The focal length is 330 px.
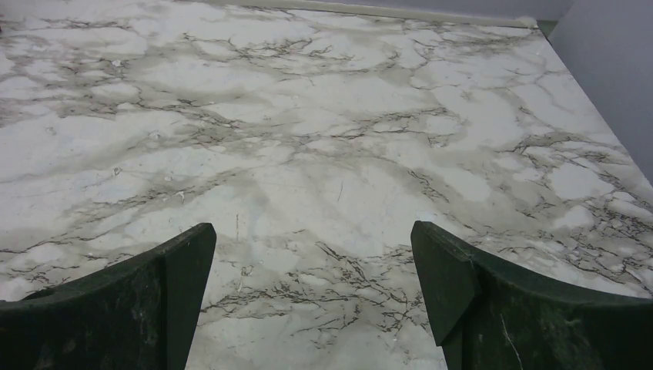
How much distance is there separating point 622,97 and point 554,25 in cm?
18.3

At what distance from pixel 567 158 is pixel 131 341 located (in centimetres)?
35.9

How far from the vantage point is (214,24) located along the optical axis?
0.403 metres

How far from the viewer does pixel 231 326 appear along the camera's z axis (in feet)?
0.653

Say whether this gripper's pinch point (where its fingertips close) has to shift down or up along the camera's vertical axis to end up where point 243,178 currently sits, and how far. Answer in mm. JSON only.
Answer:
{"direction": "up", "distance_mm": 25}

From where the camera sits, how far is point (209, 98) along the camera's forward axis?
1.051 ft

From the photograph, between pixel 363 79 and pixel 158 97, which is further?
pixel 363 79

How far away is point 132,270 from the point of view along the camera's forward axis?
8.9 centimetres

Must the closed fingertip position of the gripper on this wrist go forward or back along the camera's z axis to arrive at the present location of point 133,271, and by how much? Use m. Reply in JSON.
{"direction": "back", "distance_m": 0.061}

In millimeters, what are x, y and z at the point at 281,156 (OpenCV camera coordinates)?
(-40, -26, 282)

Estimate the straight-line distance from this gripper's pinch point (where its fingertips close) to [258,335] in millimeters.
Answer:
91

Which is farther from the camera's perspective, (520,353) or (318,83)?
(318,83)

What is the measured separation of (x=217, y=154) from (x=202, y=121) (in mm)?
44

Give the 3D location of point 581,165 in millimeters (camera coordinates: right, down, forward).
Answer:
(232, -20, 304)

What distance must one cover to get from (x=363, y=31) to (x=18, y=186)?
0.378 m

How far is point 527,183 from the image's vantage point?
286 mm

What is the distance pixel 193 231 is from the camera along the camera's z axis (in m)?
0.128

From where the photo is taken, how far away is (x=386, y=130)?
0.311 metres

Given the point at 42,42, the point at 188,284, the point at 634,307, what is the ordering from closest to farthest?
the point at 634,307 < the point at 188,284 < the point at 42,42

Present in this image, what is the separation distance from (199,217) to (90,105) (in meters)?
0.169

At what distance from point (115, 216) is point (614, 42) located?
1.772ft

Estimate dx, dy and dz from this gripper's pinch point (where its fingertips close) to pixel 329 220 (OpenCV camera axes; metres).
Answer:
(0.007, 0.006, 0.099)

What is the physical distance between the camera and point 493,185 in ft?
0.923

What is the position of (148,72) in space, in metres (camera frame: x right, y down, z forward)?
(-0.184, -0.116, 0.337)

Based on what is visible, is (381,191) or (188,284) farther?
(381,191)

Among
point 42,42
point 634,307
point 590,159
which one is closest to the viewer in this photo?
point 634,307

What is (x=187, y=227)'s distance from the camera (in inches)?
9.30
